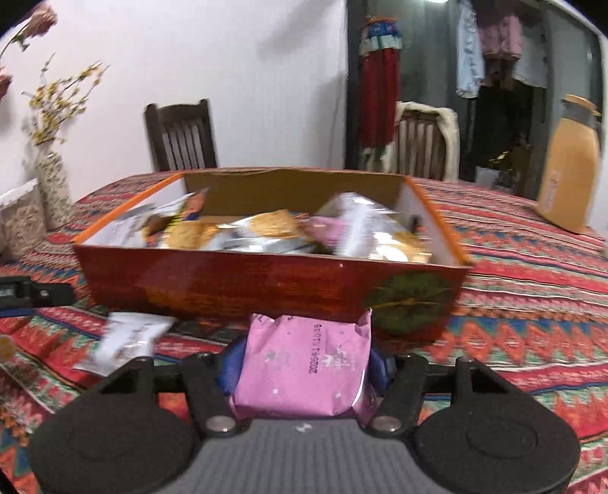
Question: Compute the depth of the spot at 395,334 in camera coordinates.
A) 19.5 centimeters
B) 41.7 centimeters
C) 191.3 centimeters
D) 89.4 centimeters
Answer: A

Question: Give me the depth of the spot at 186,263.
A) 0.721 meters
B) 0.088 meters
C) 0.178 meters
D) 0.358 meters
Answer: C

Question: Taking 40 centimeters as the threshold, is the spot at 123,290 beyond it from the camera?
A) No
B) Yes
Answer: A

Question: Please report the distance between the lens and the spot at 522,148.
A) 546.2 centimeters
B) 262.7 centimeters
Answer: B

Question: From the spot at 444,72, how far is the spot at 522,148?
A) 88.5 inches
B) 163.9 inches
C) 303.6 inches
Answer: A

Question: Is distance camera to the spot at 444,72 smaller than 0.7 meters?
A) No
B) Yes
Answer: A

